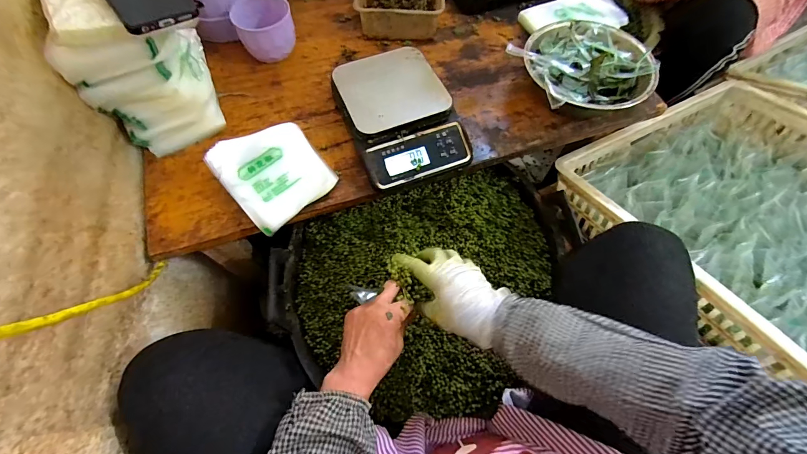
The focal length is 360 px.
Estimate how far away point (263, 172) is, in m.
0.474
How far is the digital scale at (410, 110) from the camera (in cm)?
52.0
